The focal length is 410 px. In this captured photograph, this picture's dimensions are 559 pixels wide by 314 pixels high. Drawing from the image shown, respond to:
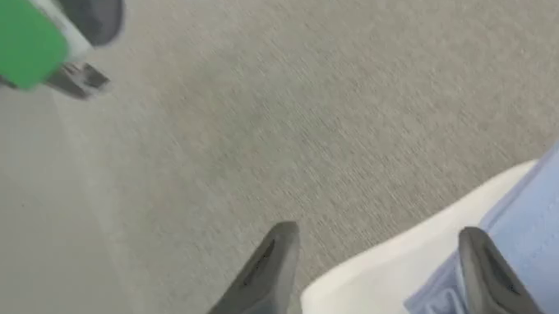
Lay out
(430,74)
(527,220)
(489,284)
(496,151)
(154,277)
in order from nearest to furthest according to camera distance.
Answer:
(489,284), (527,220), (496,151), (430,74), (154,277)

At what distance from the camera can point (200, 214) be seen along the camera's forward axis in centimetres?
24.1

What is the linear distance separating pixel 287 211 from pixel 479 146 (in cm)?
10.1

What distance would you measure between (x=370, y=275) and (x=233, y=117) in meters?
0.135

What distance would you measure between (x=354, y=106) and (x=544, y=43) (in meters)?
0.102

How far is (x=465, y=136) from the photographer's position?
18.4cm

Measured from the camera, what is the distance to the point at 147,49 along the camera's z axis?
1.083ft

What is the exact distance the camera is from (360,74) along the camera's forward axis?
0.230 meters

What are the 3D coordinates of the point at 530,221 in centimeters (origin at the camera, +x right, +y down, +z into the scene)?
(8.1, 2.0, 11.8)

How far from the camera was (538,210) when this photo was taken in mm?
117

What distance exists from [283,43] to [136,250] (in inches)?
6.06

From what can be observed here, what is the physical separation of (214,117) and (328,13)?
97mm

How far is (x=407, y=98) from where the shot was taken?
0.209 m

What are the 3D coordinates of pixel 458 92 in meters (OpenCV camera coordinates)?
(0.090, -0.033, 0.197)

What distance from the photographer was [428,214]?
0.574ft

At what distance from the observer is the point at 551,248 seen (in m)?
0.114

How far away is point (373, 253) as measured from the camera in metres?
0.177

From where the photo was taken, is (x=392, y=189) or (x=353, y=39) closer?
(x=392, y=189)

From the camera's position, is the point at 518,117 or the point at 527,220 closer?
the point at 527,220

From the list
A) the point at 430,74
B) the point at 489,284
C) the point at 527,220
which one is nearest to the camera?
the point at 489,284

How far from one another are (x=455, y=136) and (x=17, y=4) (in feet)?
0.545

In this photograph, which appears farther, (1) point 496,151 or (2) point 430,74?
(2) point 430,74

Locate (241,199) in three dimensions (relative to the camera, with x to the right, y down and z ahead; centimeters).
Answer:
(-2.0, 2.4, 23.1)
